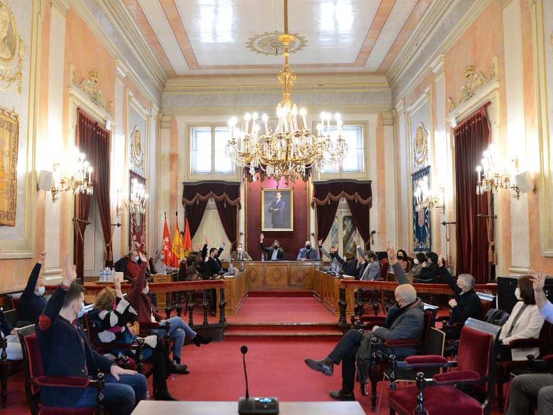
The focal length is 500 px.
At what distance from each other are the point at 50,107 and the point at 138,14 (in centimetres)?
441

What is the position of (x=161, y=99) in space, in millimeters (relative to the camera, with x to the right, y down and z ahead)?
(-3572, -3335, 15422)

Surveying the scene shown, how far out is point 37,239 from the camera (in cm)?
711

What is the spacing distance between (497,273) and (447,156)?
10.5ft

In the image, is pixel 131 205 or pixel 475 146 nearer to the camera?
pixel 475 146

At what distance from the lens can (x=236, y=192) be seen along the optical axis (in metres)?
15.1

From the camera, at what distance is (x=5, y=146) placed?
20.7ft

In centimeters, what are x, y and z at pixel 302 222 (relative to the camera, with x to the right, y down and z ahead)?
(83, 48, 1638)

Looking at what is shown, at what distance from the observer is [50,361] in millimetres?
3365

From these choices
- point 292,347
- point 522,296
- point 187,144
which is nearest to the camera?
point 522,296

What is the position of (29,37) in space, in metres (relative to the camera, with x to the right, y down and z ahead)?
(-3.48, -2.39, 6.92)

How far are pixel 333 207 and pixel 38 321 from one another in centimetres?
1230

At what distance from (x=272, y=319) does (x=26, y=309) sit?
4.60 metres

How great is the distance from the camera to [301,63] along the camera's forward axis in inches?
561

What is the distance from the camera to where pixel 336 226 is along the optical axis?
1555cm

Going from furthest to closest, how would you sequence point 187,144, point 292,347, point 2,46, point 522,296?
point 187,144
point 292,347
point 2,46
point 522,296

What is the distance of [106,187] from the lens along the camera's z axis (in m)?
9.98

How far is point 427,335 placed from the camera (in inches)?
199

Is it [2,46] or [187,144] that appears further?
[187,144]

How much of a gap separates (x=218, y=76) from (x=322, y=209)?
16.8 ft

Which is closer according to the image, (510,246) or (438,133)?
(510,246)

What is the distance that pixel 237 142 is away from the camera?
857 cm

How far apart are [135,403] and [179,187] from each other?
11811 mm
